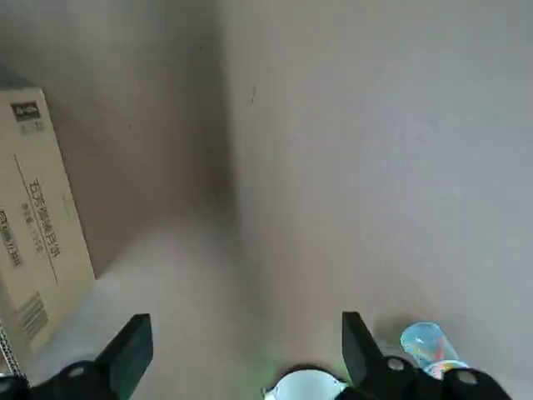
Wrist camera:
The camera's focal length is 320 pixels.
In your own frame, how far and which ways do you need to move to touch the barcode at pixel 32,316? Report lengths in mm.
Roughly 303 mm left, 127 mm down and 252 mm forward.
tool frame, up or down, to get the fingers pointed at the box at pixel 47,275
For pointing at the box at pixel 47,275, the required vertical shift in the gripper's frame is down.
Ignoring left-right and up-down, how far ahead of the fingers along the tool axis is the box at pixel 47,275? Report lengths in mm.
Roughly 291 mm.
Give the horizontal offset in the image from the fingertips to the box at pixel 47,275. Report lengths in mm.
307 mm left or so.
